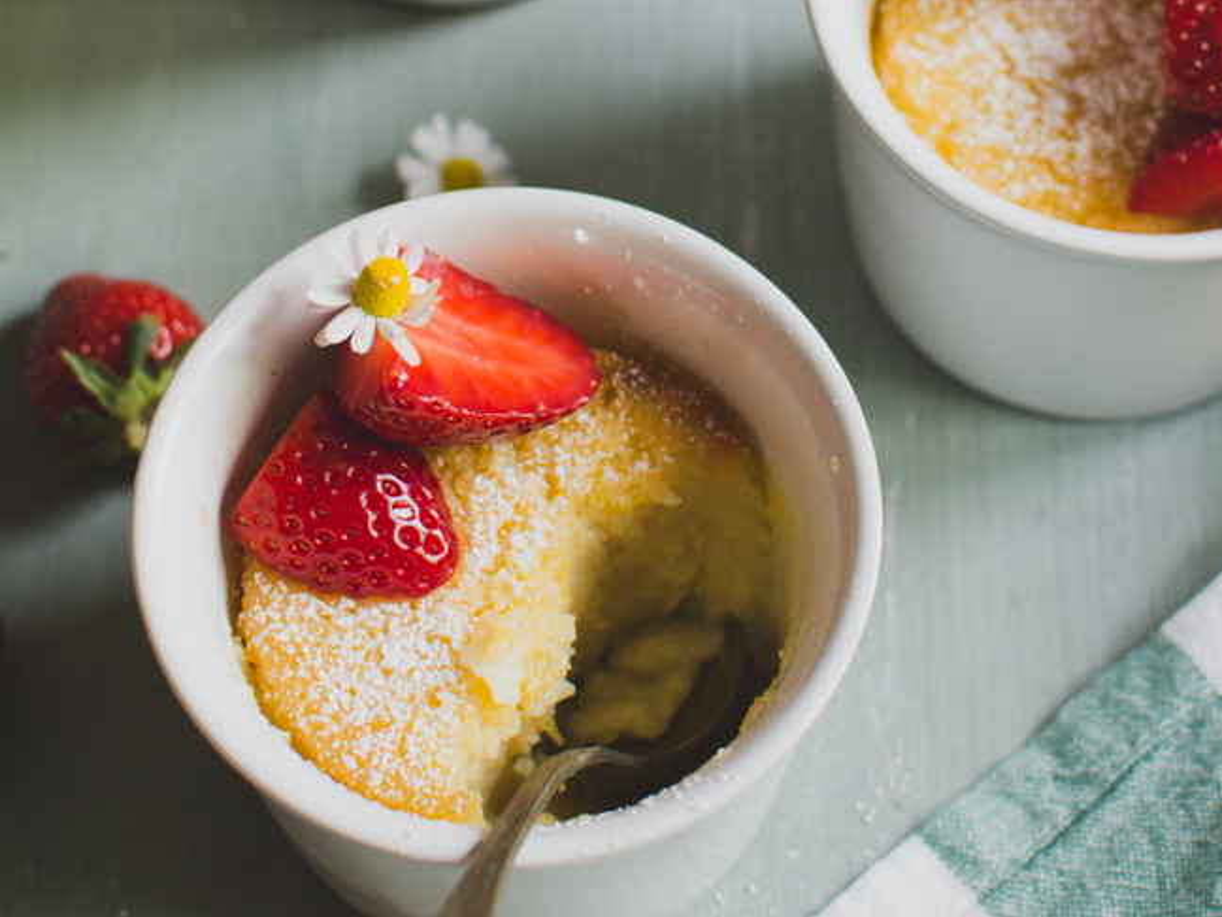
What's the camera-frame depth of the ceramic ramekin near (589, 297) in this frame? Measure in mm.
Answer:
386 mm
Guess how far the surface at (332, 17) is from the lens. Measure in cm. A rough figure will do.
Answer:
47 cm
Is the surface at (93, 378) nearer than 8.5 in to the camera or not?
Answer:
nope
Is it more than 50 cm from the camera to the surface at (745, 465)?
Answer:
nope
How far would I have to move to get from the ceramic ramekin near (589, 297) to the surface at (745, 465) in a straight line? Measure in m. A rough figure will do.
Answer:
0.03 m
